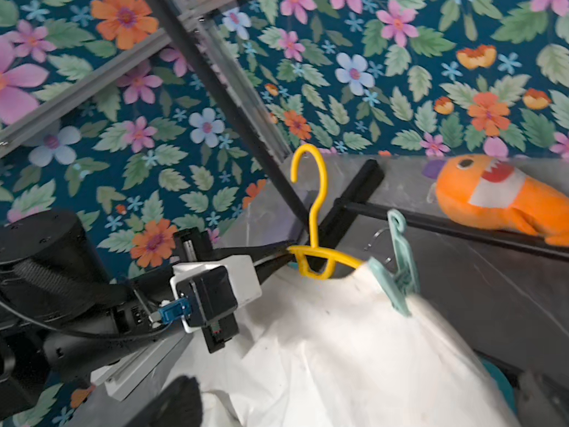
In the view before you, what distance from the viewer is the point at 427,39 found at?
1.778 ft

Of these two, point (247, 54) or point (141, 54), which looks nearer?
point (141, 54)

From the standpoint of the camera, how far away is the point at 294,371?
1.055 feet

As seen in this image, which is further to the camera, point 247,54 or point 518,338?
point 247,54

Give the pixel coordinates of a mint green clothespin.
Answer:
(402,268)

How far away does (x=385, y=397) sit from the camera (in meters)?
0.245

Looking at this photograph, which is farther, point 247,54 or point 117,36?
point 247,54

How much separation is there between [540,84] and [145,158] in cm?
76.4

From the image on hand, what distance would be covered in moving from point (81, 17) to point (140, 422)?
2.708ft

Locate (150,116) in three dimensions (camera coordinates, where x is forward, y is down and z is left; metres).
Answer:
(0.849, -0.200, 0.277)

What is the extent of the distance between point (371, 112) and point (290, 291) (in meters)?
0.510

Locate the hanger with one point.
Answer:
[315,205]

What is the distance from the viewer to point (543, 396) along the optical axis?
0.230 ft

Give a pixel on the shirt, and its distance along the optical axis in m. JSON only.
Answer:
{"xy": [348, 377], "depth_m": 0.267}

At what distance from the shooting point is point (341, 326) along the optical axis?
28.5 cm

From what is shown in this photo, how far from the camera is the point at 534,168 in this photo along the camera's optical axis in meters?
0.554

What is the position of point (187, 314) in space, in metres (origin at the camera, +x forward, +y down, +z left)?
(0.262, 0.060, 0.060)

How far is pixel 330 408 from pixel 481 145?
0.522 meters

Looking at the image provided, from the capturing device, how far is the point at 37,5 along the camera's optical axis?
27.38 inches

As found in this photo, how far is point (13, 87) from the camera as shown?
69.4cm
